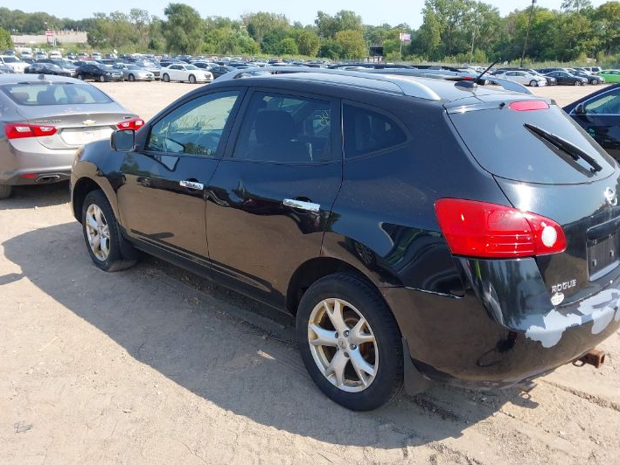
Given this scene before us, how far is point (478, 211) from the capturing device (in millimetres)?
2513

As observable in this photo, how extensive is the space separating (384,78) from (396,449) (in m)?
2.13

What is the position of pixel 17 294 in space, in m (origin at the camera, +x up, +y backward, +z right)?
(-0.52, -4.74, -2.48)

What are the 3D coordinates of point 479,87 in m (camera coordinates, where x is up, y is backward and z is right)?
(0.86, -3.33, 1.00)

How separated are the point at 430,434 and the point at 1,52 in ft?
289

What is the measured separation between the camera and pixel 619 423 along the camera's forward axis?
307cm

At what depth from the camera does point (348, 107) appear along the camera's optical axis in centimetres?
315

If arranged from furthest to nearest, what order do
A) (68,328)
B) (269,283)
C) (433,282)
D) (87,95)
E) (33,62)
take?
(33,62) > (87,95) > (68,328) > (269,283) > (433,282)

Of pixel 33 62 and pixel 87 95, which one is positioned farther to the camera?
pixel 33 62

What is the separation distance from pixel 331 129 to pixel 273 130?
20.4 inches

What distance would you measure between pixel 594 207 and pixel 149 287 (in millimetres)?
3528

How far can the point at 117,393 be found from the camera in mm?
3345

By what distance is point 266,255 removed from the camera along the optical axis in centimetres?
345

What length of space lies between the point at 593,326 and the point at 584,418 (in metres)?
0.73

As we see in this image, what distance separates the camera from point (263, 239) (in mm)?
3420

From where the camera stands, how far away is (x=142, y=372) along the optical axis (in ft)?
11.7

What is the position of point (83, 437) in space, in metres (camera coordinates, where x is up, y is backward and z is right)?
(-1.08, -2.96, -1.20)

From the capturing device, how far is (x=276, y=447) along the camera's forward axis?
2.89 meters

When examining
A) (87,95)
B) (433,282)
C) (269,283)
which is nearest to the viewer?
(433,282)

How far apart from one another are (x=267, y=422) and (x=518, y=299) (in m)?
1.50

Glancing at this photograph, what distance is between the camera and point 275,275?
3.44 m

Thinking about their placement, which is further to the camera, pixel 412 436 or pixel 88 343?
pixel 88 343
